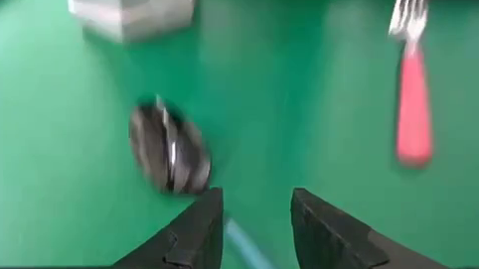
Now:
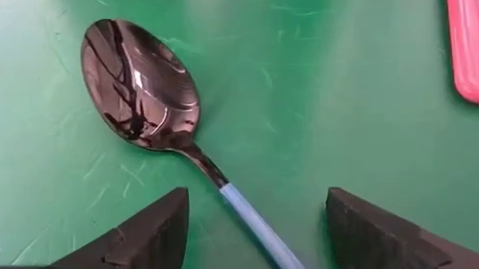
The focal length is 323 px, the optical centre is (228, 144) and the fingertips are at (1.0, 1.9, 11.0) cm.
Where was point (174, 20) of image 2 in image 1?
[190, 86]
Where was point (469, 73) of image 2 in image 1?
[406, 141]
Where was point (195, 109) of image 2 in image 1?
[208, 165]
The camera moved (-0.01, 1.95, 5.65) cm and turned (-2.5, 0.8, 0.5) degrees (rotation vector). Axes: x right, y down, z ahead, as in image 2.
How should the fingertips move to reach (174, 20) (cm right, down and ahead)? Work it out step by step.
In image 1: (190, 86)
Lens distortion: small
Corrected for the turn = (190, 86) rotated by (2.5, -0.8, -0.5) degrees = (184, 72)
Shift in y = 72 - 20 = 52 px
Pixels from centre = 72 - 144 = -72 px
Depth = (focal length * move down - pixels from centre * move ahead) / shift = (323 * 1.95 - (-72) * 5.65) / 52 = (629.85 - (-406.8)) / 52 = 1036.65 / 52 = 19.9 cm
Right of the camera = (x - centre x) * depth / focal length = (174 - 228) * 19.9 / 323 = -3.3 cm
Down from the camera = (y - centre y) * depth / focal length = (20 - 144) * 19.9 / 323 = -7.6 cm
Offset = (right, down, depth) - fingertips = (-3.3, -7.6, 19.9) - (1.0, 1.9, 11.0) = (-4.3, -9.5, 8.9) cm
Between the fingers? no
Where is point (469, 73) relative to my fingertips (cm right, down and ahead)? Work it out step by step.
In image 1: (406, 141)
Lens distortion: small
Corrected for the turn = (406, 141) rotated by (2.5, -0.8, -0.5) degrees = (400, 125)
Shift in x = 400 - 469 = -69 px
Pixels from centre = 400 - 228 = 172 px
Depth = (focal length * move right - pixels from centre * move ahead) / shift = (323 * (-0.01) - 172 * 5.65) / (-69) = (-3.23 - 971.8) / (-69) = -975.03 / (-69) = 14.1 cm
Right of the camera: about 10.7 cm
Down from the camera: about -3.1 cm
Offset = (right, down, depth) - fingertips = (10.7, -3.1, 14.1) - (1.0, 1.9, 11.0) = (9.7, -5.0, 3.1) cm
Between the fingers? no
